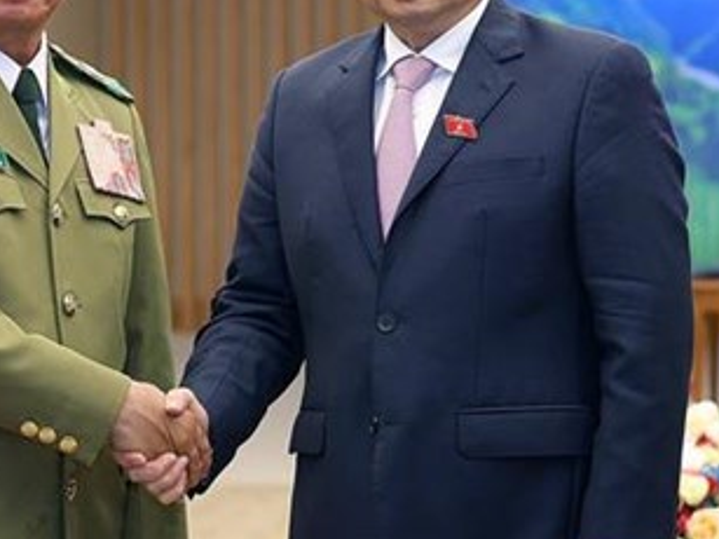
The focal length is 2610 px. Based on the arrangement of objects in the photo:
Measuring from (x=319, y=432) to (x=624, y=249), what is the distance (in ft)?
1.35

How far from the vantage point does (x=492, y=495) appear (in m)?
2.88

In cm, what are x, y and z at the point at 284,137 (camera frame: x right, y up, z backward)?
(-9, 16, -309)

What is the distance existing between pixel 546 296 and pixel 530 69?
0.26 meters

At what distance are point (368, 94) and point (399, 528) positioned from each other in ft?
1.65

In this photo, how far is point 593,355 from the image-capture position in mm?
2911

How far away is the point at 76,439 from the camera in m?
2.80

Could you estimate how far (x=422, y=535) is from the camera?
2897 mm

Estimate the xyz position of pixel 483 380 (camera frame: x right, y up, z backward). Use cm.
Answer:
(14, -12, -288)

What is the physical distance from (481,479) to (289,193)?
1.37ft

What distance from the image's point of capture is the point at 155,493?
2902 mm

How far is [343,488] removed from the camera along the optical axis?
2.95 metres

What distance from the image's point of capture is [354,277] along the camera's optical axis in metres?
2.94

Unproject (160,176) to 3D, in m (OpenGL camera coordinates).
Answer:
(-1.08, 0.50, -14.14)

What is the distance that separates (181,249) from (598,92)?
11202 millimetres

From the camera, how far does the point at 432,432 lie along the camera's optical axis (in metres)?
2.89

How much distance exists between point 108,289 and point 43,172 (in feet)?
0.51

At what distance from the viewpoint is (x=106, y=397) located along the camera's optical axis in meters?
2.81
